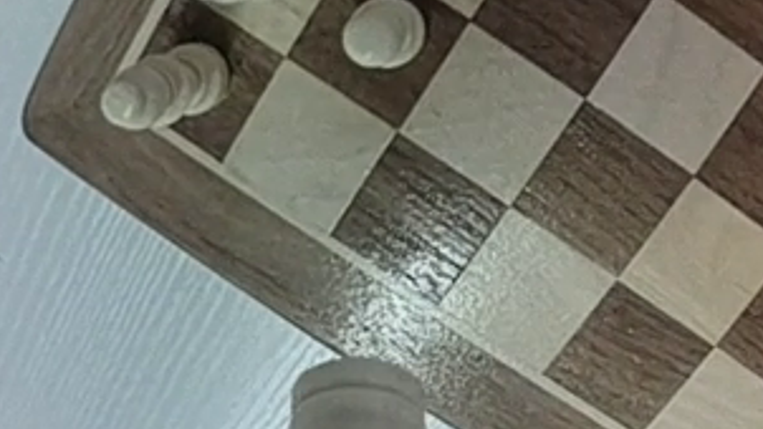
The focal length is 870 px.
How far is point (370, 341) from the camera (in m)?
0.210
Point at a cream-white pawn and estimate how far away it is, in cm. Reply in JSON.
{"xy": [165, 87], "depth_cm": 17.0}
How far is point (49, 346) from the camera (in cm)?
25.4
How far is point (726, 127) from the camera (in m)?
0.183
